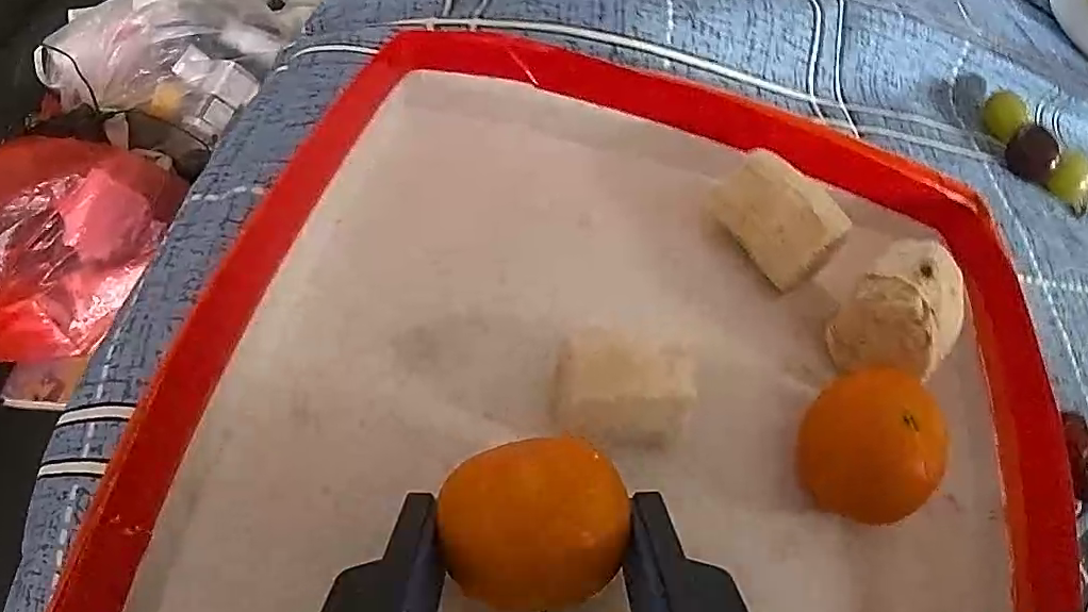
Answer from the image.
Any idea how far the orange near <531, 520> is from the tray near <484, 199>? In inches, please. approximately 3.9 in
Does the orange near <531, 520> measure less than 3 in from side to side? yep
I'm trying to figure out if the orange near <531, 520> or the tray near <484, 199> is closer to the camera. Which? the orange
